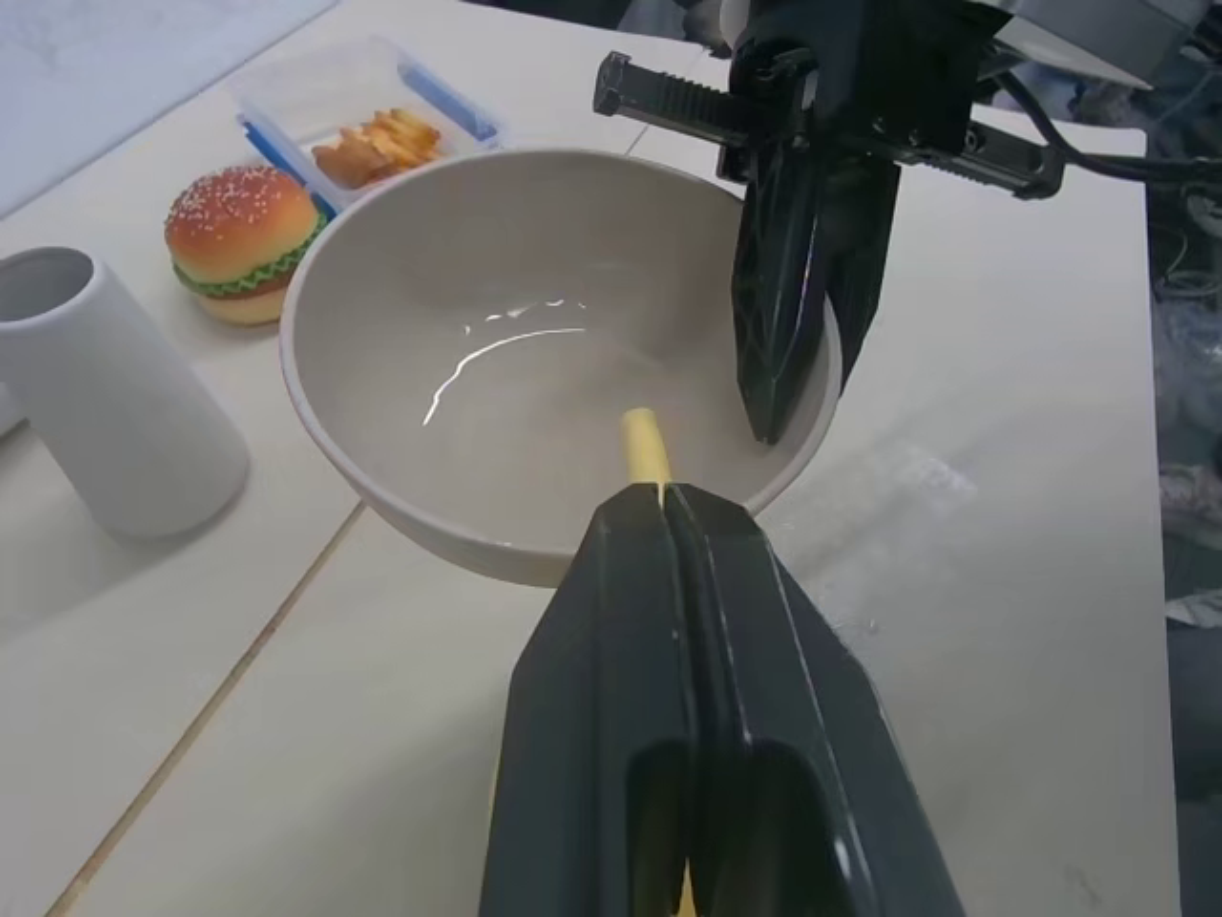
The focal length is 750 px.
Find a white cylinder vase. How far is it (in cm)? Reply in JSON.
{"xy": [96, 392], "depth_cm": 28.6}
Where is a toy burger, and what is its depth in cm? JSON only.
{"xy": [239, 239], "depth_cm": 38.5}
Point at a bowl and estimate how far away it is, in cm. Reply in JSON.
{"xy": [556, 352], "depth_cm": 21.0}
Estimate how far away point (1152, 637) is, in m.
0.322
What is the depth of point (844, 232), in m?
0.163
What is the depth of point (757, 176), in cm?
16.9
